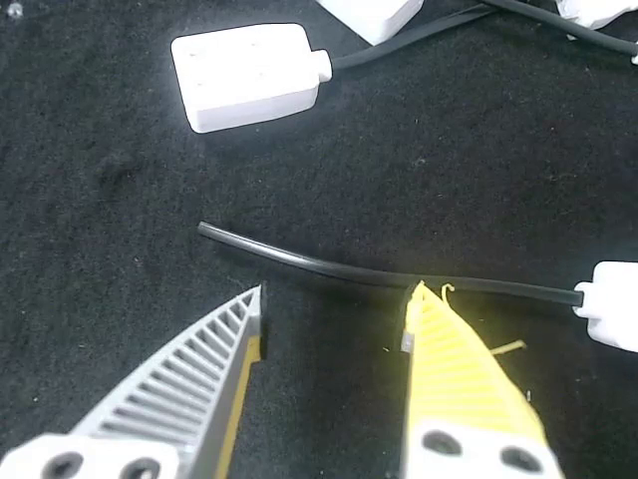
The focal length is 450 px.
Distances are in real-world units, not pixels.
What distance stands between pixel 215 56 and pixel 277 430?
0.13m

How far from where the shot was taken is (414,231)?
0.16 meters

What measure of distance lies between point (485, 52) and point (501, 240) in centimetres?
7.5

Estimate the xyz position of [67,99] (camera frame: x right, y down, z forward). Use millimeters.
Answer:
(-93, -51, 176)

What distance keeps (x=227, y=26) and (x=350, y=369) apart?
0.14 m

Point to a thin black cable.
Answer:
(329, 267)

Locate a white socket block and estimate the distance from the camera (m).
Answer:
(250, 75), 0.156 m

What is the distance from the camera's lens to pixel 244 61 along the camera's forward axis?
15.7 cm

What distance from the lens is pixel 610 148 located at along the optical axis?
0.17 meters

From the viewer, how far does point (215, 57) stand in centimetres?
15.6

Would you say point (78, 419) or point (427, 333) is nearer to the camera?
point (427, 333)

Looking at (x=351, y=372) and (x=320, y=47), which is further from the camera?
(x=320, y=47)

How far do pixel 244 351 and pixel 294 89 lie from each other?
9.5cm

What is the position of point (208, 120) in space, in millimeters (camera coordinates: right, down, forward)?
(-34, -39, 159)

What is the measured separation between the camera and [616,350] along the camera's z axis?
153 mm

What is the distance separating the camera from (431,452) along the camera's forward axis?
0.238 ft

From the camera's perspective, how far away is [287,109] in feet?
0.54

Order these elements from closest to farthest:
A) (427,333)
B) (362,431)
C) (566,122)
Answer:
(427,333) < (362,431) < (566,122)

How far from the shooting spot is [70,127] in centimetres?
17.4
